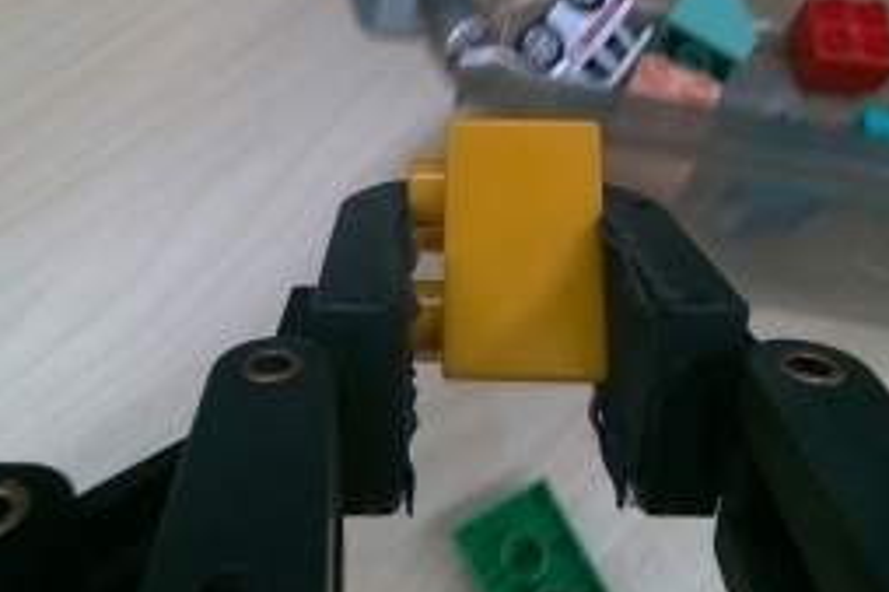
width across the small yellow plastic brick at (526,288) ... 1.8 cm
sensor-to-small white toy car distance ... 26.2 cm
the small yellow plastic brick at (526,288) len ... 3.2 cm
line length the small yellow plastic brick at (526,288) to the small white toy car at (582,43) ... 18.8 cm
